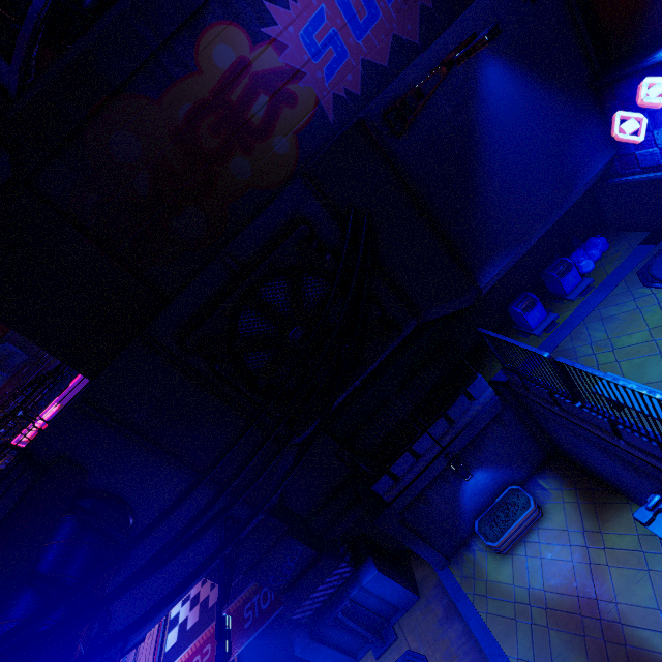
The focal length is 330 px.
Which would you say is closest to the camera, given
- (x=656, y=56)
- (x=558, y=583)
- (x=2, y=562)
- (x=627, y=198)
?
(x=2, y=562)

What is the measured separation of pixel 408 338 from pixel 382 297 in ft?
7.86

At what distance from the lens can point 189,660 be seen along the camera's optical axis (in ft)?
59.2

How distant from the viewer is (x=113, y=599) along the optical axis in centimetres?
459

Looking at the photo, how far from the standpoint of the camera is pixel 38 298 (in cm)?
833

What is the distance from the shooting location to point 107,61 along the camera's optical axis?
7520 mm

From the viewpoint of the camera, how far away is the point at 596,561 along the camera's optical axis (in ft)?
32.3

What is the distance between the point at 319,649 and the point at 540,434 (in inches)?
427

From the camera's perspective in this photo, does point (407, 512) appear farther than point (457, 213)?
Yes

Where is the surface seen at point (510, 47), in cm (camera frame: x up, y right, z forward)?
(662, 419, 772)

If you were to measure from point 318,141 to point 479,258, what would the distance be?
5552mm

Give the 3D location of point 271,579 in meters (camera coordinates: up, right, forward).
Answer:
(-8.53, -2.04, 11.34)

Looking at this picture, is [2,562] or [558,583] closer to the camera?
[2,562]

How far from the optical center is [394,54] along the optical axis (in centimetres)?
930

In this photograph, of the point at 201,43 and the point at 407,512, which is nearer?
the point at 201,43

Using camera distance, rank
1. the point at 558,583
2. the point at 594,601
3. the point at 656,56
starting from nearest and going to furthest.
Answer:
1. the point at 656,56
2. the point at 594,601
3. the point at 558,583

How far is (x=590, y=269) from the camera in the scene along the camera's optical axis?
38.2 feet

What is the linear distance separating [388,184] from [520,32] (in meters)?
4.55

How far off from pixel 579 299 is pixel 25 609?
618 inches

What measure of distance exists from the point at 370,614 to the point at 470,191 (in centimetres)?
1438

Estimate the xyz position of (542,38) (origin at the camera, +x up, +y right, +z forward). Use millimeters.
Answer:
(6962, 5040, 7887)

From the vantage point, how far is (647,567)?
29.8 feet

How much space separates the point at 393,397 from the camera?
12391 mm
